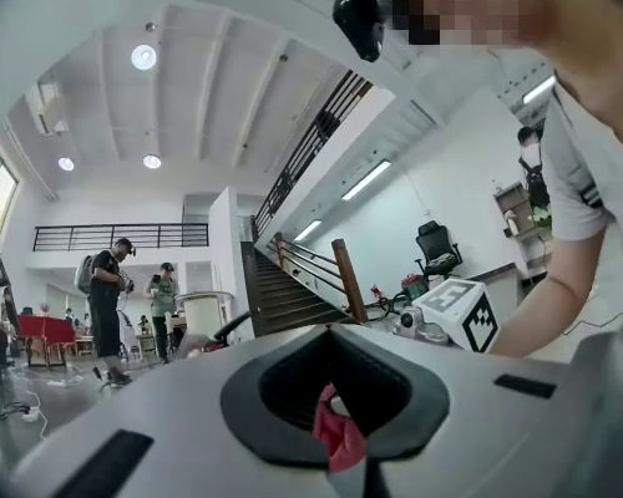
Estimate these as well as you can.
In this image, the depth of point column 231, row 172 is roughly 269in.
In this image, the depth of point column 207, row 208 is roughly 263in.
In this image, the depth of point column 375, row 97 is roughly 74in.
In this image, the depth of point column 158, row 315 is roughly 94in.
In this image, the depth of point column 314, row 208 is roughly 175in.
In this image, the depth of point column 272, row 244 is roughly 206in.
